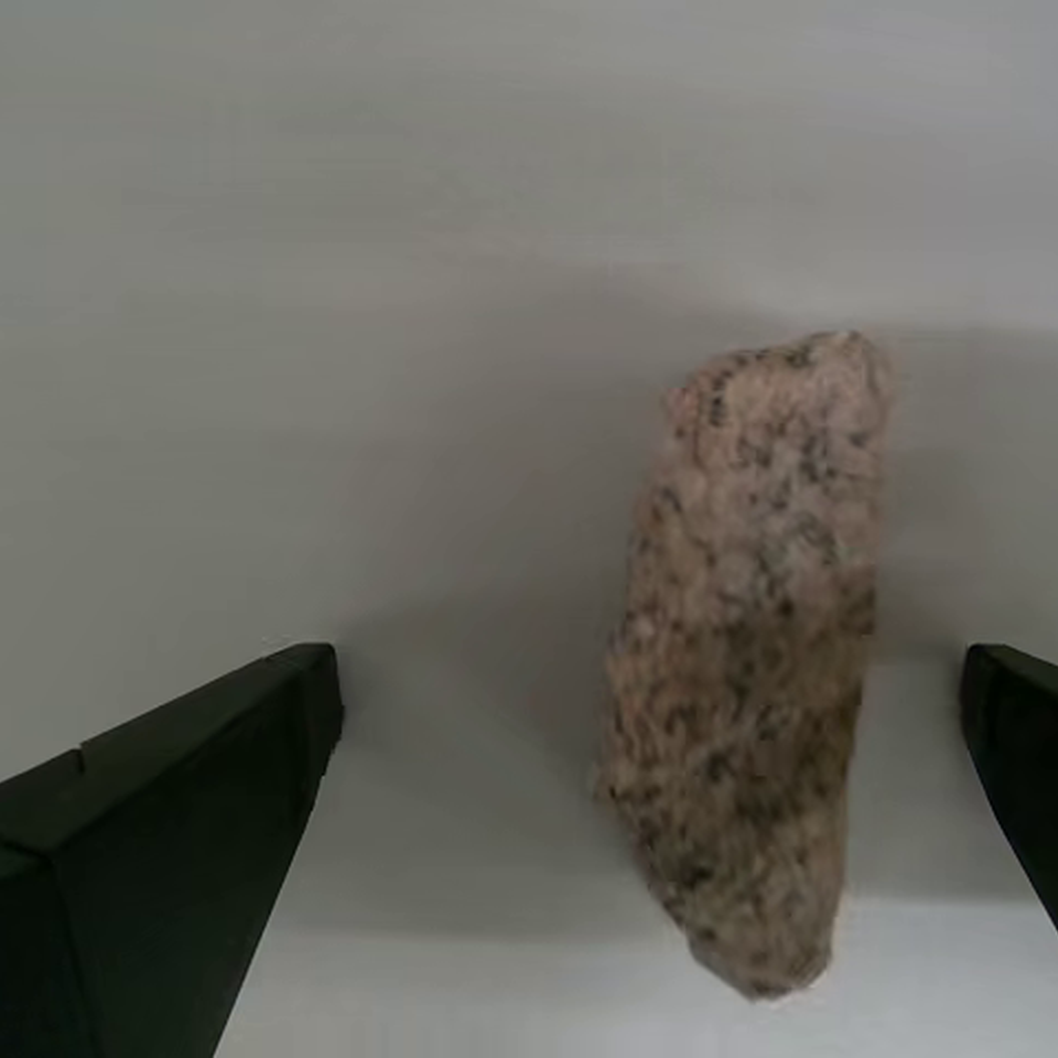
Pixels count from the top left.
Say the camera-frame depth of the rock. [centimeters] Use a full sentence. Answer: The distance from the camera to the rock is 7.7 centimetres.
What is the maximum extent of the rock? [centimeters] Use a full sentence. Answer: Physically, the rock is about 6.2 centimetres in length.
